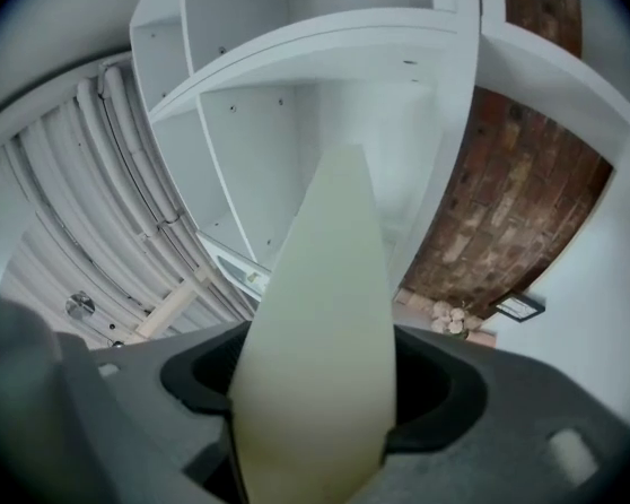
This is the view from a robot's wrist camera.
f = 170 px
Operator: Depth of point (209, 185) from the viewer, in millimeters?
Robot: 550 millimeters
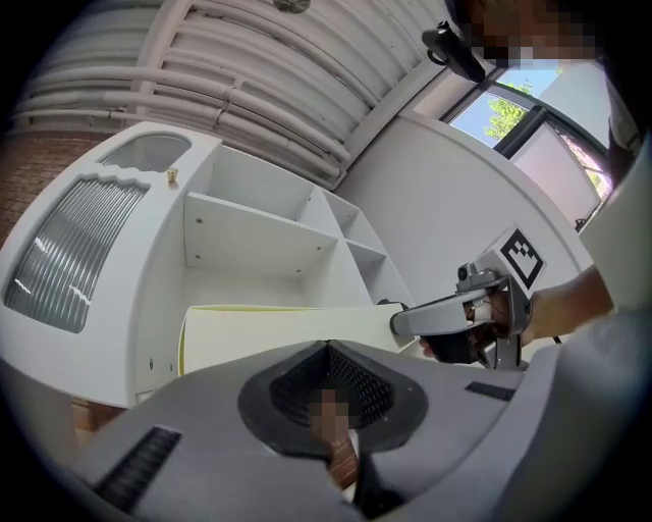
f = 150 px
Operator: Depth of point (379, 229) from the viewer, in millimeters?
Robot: 1142 millimeters
